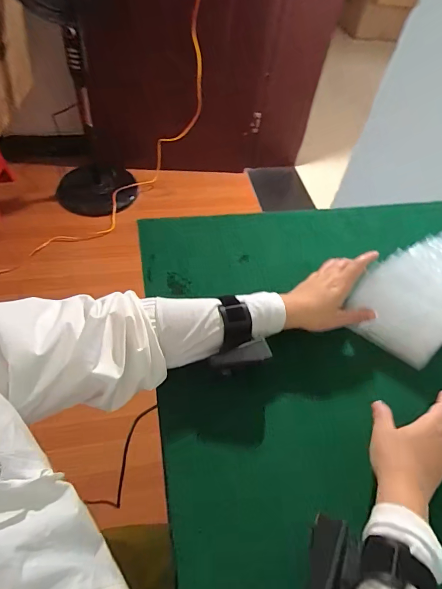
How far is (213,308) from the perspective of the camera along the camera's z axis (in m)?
0.442

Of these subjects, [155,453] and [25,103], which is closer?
[155,453]

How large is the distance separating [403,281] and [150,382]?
352mm

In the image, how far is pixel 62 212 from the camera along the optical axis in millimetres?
1603

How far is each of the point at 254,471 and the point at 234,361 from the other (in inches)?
4.62

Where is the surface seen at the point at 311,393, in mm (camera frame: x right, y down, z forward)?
(111, 122, 457)

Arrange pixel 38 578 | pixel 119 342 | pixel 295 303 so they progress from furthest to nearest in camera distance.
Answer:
pixel 295 303, pixel 119 342, pixel 38 578

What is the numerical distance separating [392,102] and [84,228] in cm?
122.1

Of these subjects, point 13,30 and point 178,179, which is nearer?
point 13,30

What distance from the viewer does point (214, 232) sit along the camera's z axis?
599mm

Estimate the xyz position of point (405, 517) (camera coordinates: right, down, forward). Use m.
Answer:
(0.152, 0.184, 0.307)

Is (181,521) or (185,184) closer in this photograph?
(181,521)

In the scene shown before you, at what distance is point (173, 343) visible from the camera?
0.417 metres

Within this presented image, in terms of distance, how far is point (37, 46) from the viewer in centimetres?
131.9

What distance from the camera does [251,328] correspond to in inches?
17.58

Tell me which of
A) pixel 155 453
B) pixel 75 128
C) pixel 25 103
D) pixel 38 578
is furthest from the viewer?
pixel 75 128

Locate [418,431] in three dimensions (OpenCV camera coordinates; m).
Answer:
(0.194, 0.135, 0.366)

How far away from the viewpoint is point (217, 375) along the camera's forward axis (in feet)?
1.619

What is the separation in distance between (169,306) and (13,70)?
1.473 m

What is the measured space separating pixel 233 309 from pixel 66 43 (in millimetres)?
1342

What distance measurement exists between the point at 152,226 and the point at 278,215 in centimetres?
21.1

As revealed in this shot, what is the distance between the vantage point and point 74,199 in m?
1.636

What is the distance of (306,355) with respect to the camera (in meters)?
0.494
